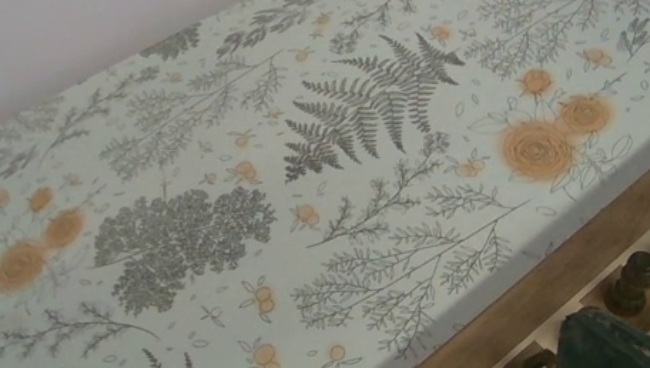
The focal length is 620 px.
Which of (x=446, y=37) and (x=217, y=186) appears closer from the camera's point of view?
(x=217, y=186)

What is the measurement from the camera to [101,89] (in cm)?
50.9

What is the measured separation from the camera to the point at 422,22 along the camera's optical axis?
48.3cm

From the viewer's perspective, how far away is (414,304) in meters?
0.371

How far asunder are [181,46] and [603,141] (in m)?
0.331

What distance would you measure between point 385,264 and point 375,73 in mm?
153

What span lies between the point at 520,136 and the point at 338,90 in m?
0.131

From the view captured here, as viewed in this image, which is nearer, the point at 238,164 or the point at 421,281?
the point at 421,281

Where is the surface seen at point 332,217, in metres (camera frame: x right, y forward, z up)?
(0.004, 0.409, -0.021)

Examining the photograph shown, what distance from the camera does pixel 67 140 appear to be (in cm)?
48.5

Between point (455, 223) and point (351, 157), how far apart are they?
3.26 inches

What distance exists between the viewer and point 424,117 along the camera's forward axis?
0.438 m

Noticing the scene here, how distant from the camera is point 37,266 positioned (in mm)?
427

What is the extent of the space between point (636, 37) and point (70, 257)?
16.64 inches

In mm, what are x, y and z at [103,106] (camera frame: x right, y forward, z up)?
(-186, 498, 65)

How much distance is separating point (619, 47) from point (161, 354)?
0.366m

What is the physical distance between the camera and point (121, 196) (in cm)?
44.7

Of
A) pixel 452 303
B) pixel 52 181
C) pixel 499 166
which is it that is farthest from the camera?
pixel 52 181

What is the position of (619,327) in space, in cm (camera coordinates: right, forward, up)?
(4.0, 9.1, -1.9)

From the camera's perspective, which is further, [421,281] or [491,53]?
[491,53]

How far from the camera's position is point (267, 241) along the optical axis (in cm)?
40.7

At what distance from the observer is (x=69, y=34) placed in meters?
0.497

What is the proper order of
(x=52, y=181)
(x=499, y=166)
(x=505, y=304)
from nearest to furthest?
(x=505, y=304) < (x=499, y=166) < (x=52, y=181)
